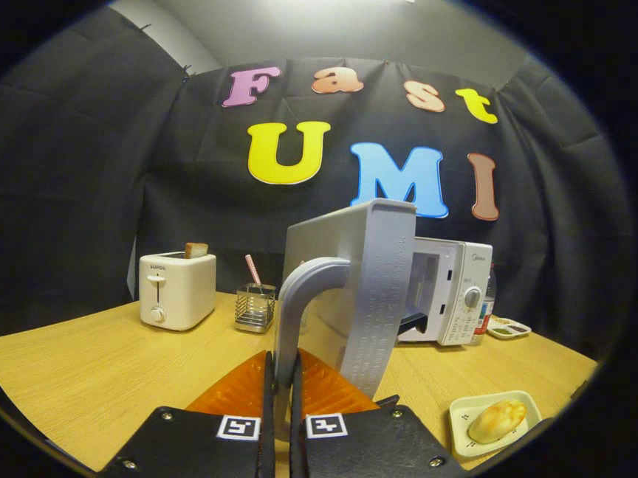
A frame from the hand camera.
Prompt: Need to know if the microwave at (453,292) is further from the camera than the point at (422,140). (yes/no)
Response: no

